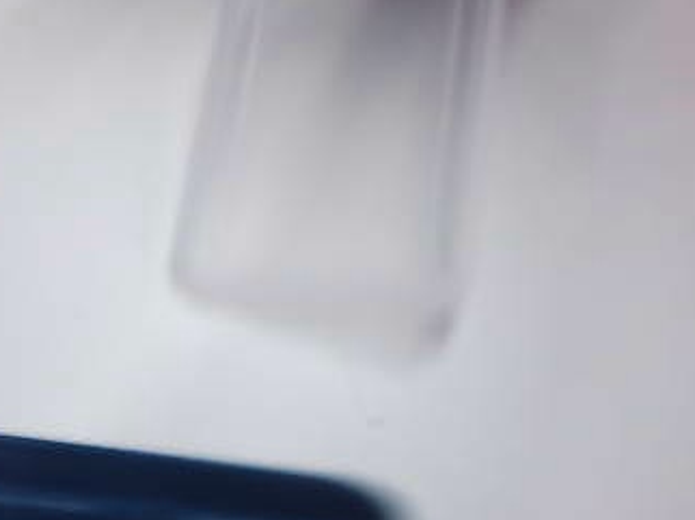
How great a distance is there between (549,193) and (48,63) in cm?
13.6

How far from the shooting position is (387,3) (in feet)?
0.981

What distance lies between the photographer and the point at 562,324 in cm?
22.4

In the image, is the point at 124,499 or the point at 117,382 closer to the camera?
the point at 124,499

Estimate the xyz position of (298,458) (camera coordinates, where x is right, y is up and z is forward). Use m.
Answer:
(-0.009, -0.039, 0.190)

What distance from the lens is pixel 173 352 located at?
8.02 inches

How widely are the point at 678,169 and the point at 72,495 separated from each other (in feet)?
0.637

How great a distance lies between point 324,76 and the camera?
273 millimetres

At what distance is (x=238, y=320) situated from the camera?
21.2cm

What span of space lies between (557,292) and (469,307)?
22 mm

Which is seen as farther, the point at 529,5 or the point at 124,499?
the point at 529,5

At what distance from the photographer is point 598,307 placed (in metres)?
0.229

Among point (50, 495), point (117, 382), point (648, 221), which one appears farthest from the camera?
point (648, 221)

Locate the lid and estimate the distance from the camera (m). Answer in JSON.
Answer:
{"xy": [342, 145], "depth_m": 0.254}

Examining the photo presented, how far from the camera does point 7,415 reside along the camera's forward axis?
188mm

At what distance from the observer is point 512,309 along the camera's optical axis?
225 millimetres

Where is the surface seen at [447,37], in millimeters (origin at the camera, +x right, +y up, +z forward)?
(28, 63, 291)

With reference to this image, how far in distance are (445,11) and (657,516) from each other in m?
0.165
